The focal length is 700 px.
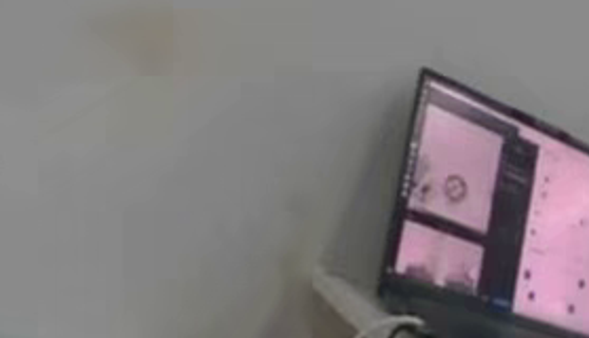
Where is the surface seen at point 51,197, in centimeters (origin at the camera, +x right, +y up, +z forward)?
(-23.6, -2.9, 68.2)

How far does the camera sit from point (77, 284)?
0.701 m

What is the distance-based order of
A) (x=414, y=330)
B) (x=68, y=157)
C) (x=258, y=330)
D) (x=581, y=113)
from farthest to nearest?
(x=581, y=113) > (x=258, y=330) > (x=68, y=157) > (x=414, y=330)

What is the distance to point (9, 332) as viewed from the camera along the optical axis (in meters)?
0.675

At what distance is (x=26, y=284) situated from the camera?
2.237ft

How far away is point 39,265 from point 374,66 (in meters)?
0.416

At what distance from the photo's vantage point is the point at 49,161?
679 mm

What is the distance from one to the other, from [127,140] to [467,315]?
0.397 metres

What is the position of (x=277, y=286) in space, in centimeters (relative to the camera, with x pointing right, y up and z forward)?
(-1.9, -13.4, 78.7)

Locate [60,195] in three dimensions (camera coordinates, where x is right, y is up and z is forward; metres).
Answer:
(-0.229, -0.027, 0.686)

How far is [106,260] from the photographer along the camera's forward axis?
71.0cm

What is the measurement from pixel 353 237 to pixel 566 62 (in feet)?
1.191

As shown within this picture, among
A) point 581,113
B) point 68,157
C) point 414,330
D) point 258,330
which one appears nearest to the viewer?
point 414,330

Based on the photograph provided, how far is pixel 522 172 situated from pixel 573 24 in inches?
8.35

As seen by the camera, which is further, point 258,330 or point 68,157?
point 258,330

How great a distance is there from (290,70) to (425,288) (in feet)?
0.901

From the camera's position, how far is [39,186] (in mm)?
677

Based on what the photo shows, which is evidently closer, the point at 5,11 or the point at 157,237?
the point at 5,11

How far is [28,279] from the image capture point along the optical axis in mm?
682

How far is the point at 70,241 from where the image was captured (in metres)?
0.694

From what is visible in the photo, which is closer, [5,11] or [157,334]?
[5,11]

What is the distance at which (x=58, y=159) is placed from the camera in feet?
2.235

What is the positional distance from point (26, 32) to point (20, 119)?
8.0 cm
